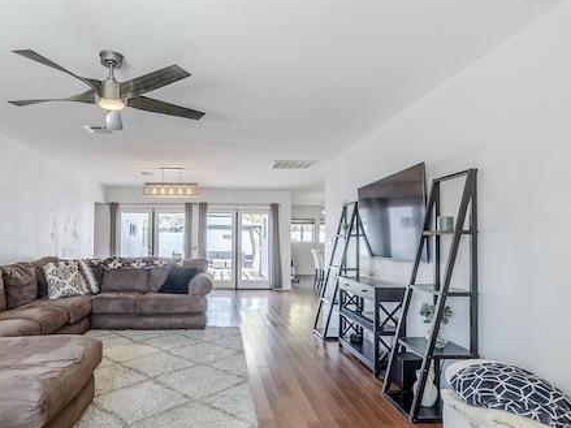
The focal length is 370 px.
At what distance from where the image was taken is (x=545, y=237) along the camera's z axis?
88.0 inches

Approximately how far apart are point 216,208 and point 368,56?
6.63 metres

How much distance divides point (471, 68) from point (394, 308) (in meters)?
2.35

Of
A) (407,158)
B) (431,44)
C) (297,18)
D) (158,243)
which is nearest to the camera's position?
(297,18)

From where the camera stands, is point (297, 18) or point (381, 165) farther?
point (381, 165)

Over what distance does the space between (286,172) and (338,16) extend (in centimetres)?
474

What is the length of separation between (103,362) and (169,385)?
91 cm

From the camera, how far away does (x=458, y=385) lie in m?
2.14

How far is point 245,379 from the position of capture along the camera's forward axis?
3138 mm

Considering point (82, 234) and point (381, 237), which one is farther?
point (82, 234)

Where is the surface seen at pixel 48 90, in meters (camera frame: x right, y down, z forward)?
(-2.01, -1.05, 2.92)

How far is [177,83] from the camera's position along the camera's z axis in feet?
9.51

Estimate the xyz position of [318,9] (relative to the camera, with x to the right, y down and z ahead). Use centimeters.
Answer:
(16, -111, 210)

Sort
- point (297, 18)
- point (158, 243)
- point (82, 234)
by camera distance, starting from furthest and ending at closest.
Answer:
point (158, 243) → point (82, 234) → point (297, 18)

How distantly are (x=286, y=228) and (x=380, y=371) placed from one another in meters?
5.75

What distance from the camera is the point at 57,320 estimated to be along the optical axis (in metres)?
3.58

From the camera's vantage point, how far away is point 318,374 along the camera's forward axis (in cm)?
340

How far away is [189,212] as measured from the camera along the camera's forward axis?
339 inches

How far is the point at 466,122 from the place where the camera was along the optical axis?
9.60 feet

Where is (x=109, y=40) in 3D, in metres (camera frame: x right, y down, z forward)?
(-1.11, -1.09, 2.23)

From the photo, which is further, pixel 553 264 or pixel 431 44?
pixel 431 44

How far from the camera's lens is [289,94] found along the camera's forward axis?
128 inches

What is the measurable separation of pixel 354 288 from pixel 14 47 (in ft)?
11.8
